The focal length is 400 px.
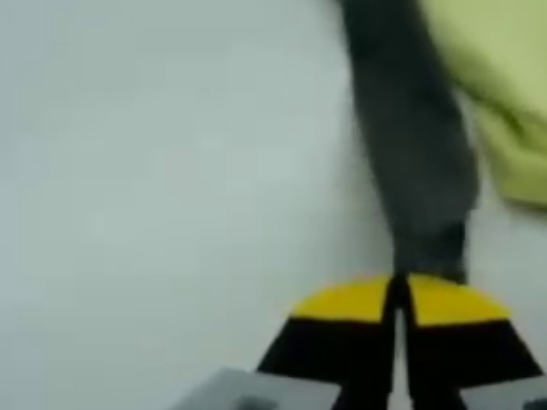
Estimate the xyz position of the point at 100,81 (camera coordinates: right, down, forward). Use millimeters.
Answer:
(-109, -66, 224)

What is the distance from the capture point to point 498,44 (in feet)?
0.698

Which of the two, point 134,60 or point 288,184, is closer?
point 288,184

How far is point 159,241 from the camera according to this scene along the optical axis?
199mm

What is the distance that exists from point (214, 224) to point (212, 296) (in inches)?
1.40

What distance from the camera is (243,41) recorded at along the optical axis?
234mm

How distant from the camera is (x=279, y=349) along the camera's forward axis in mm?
87

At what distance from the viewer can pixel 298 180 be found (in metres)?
0.209

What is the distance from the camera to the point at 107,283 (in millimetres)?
191

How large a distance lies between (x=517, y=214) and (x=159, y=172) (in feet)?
0.653

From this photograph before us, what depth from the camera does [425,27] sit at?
0.697 ft

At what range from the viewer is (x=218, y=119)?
219mm

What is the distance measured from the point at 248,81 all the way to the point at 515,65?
163 mm

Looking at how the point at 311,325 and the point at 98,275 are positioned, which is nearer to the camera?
the point at 311,325

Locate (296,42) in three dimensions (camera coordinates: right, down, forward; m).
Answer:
(0.012, -0.098, 0.234)

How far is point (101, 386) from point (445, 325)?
0.552ft

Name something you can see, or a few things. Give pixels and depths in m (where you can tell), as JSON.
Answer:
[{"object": "dark grey sleeve", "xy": [399, 92], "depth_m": 0.210}, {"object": "white table", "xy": [18, 119]}, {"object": "garment", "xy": [523, 33], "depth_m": 0.229}]

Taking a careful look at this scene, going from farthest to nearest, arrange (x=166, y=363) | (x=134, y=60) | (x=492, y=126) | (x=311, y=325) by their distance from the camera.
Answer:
(x=134, y=60) > (x=492, y=126) > (x=166, y=363) > (x=311, y=325)
